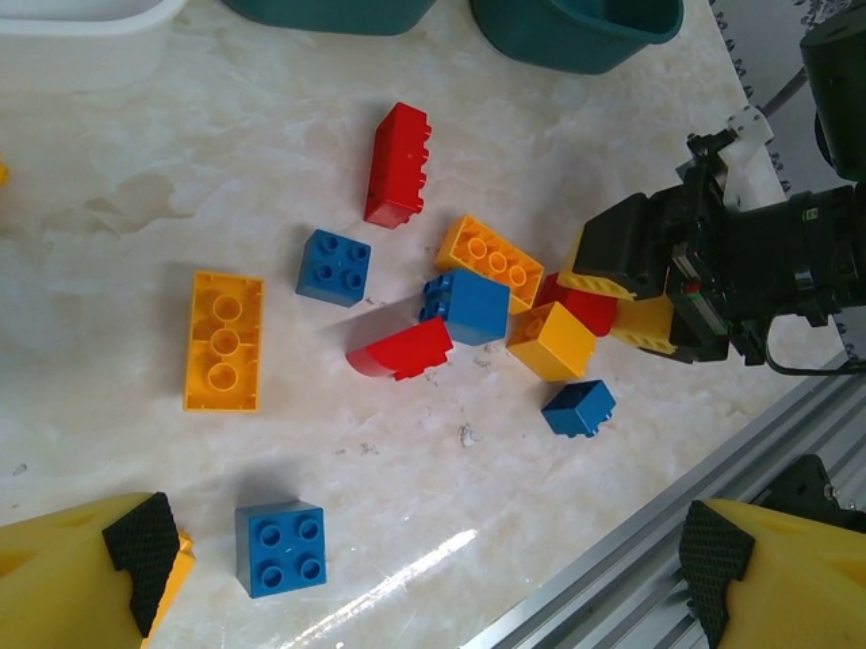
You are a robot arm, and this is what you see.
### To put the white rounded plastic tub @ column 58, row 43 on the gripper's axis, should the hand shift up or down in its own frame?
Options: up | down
up

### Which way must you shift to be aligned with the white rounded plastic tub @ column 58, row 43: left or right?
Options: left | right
left

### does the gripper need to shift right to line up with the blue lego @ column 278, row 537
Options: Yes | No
No

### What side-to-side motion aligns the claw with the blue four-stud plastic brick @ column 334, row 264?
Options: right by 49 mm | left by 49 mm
left by 49 mm

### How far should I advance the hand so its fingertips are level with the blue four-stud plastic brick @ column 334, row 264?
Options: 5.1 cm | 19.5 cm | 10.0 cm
19.5 cm

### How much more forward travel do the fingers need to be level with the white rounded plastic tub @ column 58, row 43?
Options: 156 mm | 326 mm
156 mm

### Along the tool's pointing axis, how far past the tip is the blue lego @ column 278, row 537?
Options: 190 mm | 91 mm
91 mm

